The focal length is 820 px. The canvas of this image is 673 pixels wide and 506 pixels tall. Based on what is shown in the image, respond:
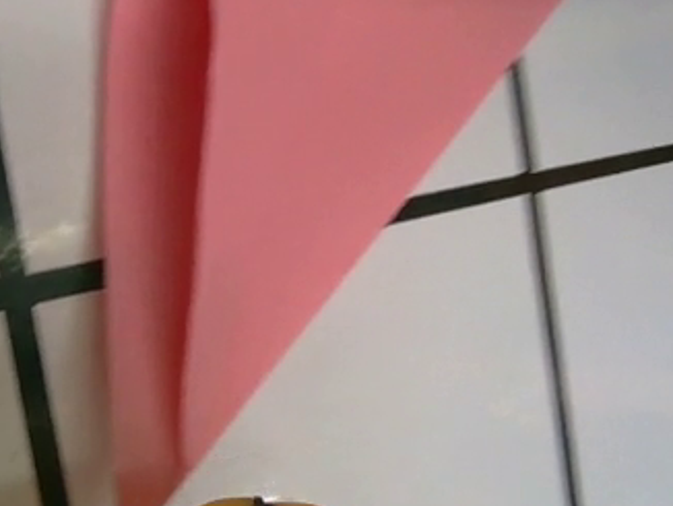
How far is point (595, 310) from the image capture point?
0.564 feet

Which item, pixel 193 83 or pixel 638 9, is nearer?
pixel 193 83

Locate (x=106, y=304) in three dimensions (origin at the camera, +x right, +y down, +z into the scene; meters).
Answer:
(-0.031, 0.007, 0.107)

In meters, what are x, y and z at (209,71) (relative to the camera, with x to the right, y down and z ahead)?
(-0.018, -0.026, 0.117)

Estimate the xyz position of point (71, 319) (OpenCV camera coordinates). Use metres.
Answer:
(-0.035, 0.009, 0.104)

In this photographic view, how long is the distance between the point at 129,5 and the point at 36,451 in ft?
0.199

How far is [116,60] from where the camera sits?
0.354 feet

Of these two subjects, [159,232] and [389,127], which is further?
[389,127]

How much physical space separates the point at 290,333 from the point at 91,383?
0.032 m

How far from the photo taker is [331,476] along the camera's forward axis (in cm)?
13.0

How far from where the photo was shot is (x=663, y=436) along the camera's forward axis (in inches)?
7.33

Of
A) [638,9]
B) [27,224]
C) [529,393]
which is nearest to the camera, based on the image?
[27,224]

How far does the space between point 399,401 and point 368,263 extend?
2.4 cm

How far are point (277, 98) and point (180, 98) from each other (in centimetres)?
1.7

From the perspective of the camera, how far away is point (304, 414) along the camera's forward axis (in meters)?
0.127

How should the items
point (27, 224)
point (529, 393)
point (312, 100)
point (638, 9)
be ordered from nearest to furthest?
point (27, 224) < point (312, 100) < point (529, 393) < point (638, 9)

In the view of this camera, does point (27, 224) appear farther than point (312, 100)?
No

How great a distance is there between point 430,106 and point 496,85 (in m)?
0.018

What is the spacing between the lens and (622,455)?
17.7 centimetres

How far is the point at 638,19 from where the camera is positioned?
18.3 cm

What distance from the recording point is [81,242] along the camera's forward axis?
105 millimetres

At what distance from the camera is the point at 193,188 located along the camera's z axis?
11.5 centimetres
